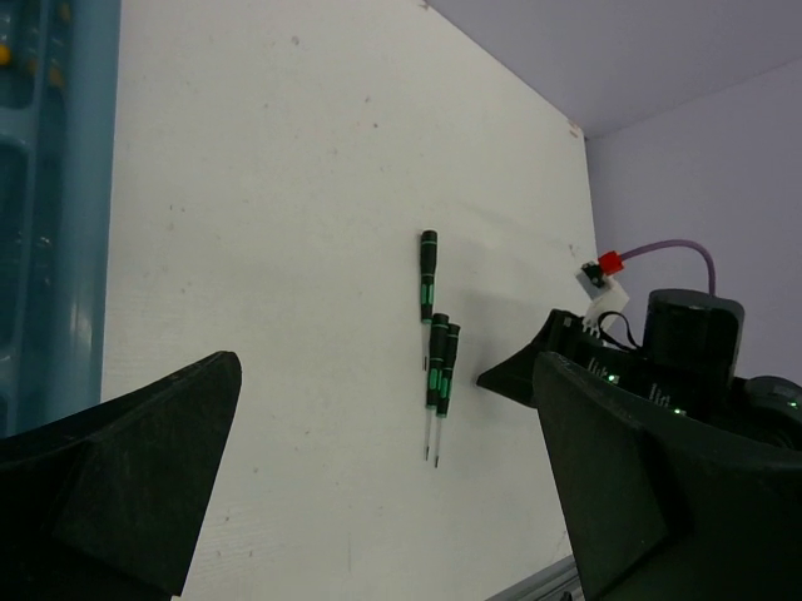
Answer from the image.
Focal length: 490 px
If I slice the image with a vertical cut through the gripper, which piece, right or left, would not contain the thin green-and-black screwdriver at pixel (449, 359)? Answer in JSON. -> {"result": "left"}
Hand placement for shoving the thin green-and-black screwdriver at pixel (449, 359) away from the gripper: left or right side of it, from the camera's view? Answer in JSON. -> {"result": "left"}
